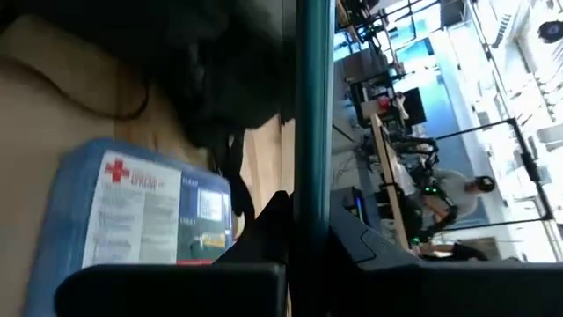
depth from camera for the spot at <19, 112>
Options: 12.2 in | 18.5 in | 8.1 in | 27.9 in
8.1 in
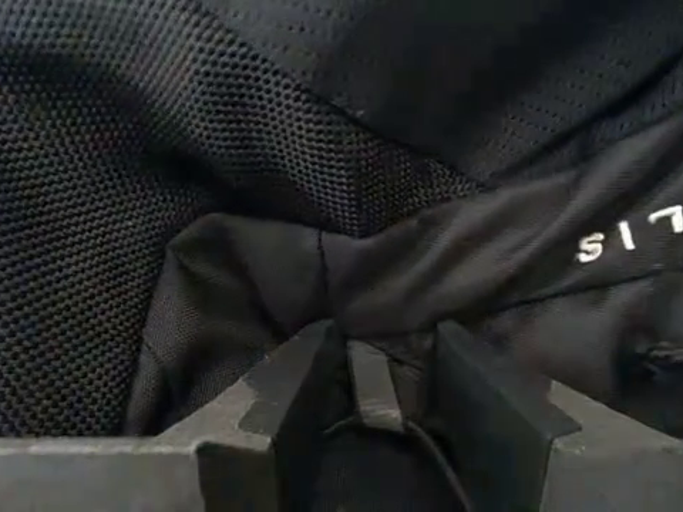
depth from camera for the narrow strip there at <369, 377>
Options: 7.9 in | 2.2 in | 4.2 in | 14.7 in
4.2 in
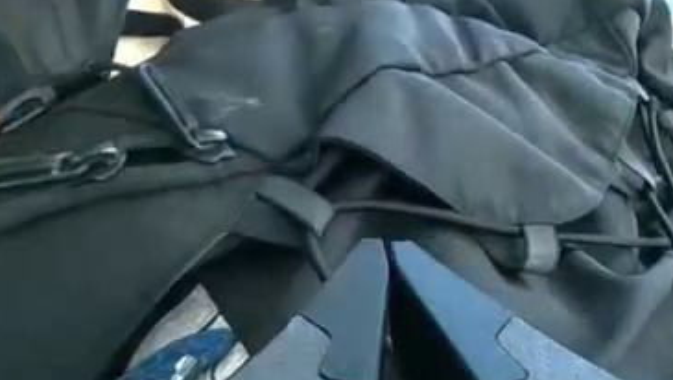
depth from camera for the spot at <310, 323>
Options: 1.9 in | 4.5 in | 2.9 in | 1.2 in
2.9 in
